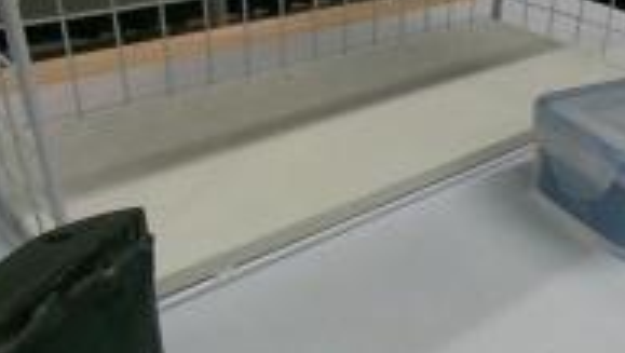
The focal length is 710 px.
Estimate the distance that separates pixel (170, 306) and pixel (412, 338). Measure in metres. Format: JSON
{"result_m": 0.096}
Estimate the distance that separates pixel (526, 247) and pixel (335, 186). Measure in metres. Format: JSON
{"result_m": 0.095}
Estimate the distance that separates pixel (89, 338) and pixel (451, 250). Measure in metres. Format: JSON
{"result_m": 0.255}
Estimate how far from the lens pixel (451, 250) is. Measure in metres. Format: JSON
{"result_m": 0.316}
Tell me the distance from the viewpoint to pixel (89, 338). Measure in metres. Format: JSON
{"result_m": 0.076}
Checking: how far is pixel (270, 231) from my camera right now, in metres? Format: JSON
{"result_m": 0.309}
